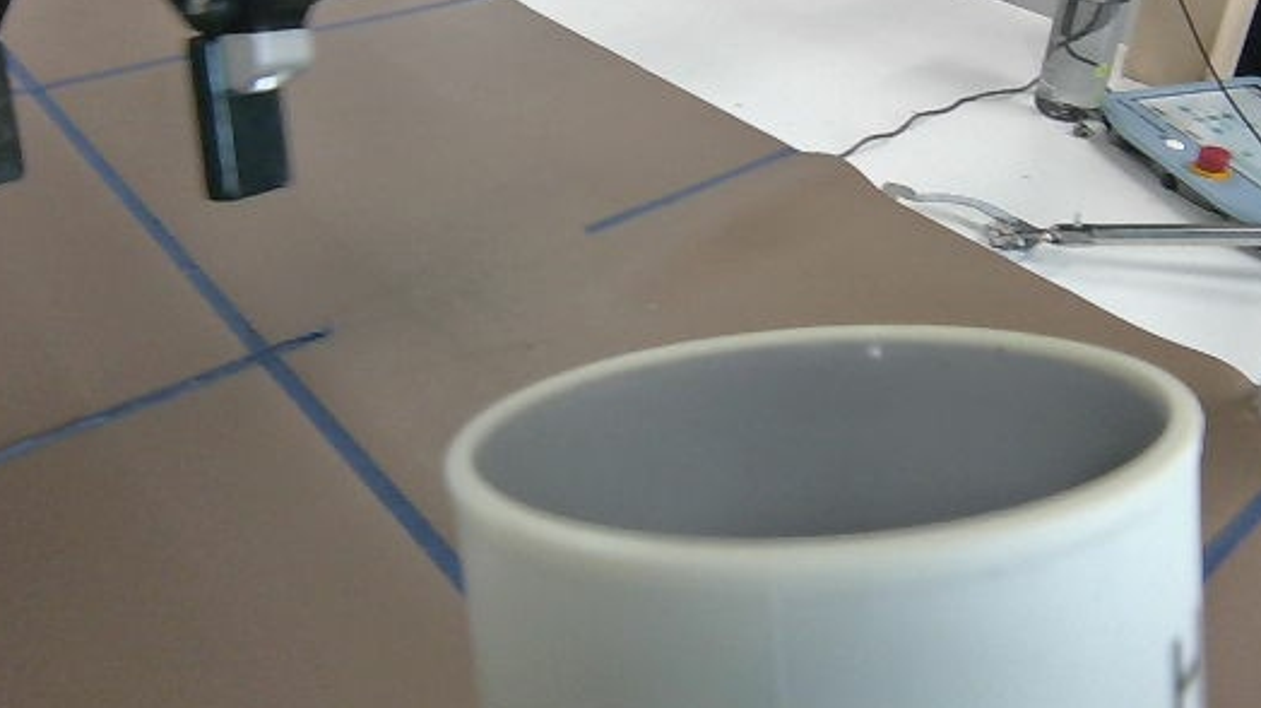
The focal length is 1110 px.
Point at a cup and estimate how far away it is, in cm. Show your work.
Position in the image: (860, 559)
Opposite edges: (463, 561), (1199, 561)
Size in the image = 1199 - 463 = 736 px
Actual size: about 10.3 cm
Depth = focal length * actual size / size in the image = 1110 * 10.3 / 736 = 15.5 cm
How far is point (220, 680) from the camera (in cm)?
41.5
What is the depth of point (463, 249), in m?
0.683
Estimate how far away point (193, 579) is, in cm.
45.6
